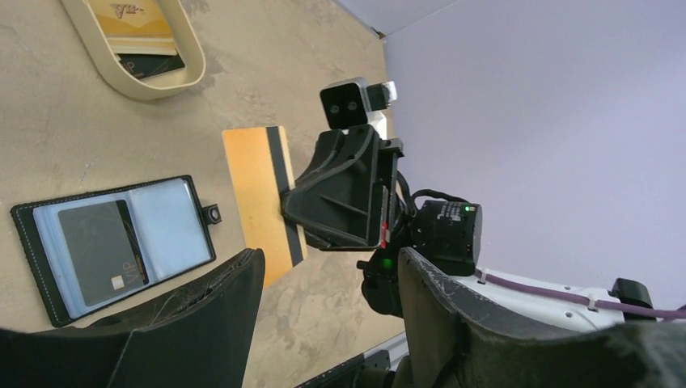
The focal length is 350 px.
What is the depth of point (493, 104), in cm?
74.8
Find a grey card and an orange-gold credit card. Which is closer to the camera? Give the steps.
Grey card: pixel (101, 250), depth ≈ 30.9 cm
Orange-gold credit card: pixel (257, 187), depth ≈ 18.6 cm
Depths: 18.6 < 30.9
Closer: orange-gold credit card
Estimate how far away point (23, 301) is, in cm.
27.0
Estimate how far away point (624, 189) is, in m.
0.601
